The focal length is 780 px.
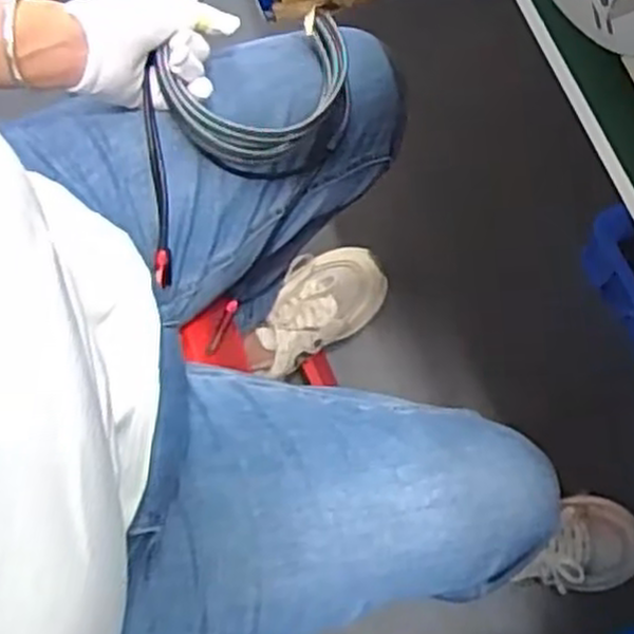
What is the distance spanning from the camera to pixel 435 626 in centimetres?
108.8

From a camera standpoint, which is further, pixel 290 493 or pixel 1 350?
pixel 290 493

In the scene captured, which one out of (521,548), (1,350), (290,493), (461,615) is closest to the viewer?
(1,350)

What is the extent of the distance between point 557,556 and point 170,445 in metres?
0.598

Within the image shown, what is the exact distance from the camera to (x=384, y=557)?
1.848ft

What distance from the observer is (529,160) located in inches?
33.69

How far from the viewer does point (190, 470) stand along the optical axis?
0.544 meters

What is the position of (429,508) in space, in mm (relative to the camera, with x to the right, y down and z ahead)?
(82, 124, 570)

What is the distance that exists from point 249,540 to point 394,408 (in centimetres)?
13.9

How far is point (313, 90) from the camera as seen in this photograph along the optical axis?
0.612 metres

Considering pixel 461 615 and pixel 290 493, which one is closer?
pixel 290 493

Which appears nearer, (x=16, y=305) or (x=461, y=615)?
(x=16, y=305)

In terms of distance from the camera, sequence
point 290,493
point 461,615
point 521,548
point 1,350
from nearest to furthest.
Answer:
point 1,350, point 290,493, point 521,548, point 461,615

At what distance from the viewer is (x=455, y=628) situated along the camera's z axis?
3.533 ft

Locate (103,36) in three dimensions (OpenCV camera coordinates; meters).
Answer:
(-0.138, -0.186, 0.523)

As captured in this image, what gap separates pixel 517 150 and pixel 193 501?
0.519 m

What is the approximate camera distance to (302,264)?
0.933m

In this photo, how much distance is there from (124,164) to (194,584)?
0.268 meters

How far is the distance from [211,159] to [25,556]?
0.359 metres

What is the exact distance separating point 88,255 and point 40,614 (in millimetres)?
231

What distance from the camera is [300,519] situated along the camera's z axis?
21.60 inches

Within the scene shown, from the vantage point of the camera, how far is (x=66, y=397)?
0.300 meters

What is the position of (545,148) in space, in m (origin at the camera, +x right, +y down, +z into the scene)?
(0.257, -0.188, 0.835)
